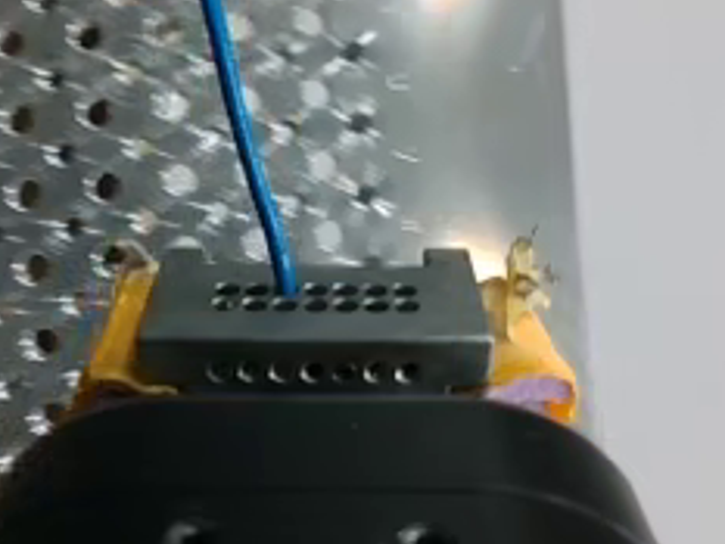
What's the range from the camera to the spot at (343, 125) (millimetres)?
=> 258 mm or so.
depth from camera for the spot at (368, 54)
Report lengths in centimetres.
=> Roughly 26 cm from the viewpoint.
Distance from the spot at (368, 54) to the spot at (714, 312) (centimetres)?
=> Best guess: 13 cm.
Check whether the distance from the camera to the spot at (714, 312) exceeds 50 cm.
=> Nope
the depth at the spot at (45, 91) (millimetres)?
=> 242 mm.
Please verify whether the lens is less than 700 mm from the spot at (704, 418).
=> Yep
